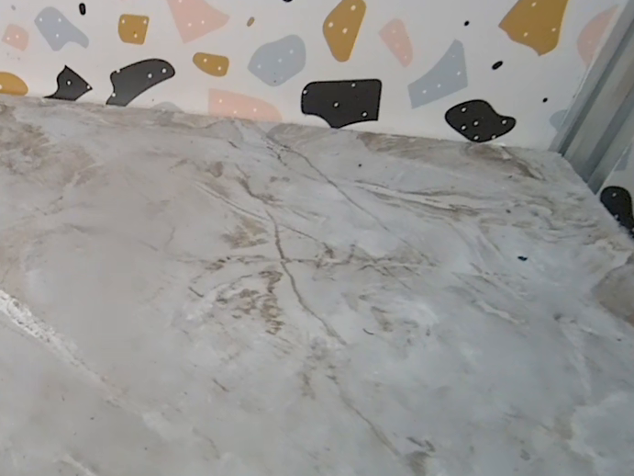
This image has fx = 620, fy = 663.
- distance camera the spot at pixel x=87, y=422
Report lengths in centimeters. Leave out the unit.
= 21.7
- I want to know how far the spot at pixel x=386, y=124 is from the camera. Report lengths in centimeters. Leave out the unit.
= 51.5
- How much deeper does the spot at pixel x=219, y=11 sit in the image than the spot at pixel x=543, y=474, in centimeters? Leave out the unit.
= 17.5
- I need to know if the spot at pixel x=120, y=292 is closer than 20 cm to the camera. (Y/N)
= N
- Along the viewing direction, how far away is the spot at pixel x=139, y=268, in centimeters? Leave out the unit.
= 29.5
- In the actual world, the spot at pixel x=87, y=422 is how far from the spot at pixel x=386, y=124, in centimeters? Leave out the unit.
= 35.4
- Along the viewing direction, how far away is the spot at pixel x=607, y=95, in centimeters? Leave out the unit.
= 51.9
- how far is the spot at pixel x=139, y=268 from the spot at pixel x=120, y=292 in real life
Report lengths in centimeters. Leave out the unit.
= 2.1
